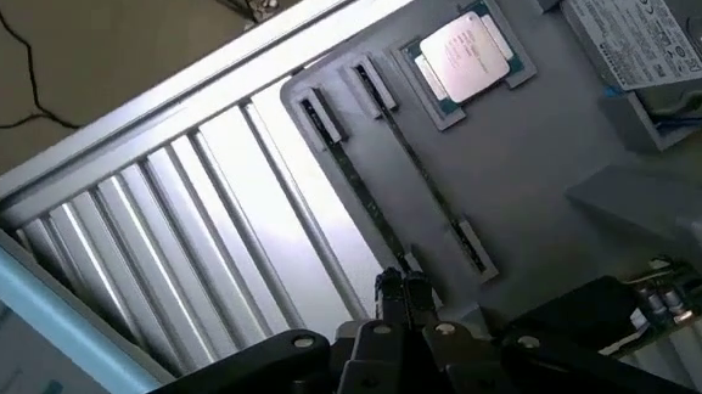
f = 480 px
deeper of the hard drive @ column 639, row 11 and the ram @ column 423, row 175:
the ram
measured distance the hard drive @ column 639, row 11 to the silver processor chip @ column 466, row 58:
4 inches
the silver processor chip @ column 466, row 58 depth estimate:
11 inches
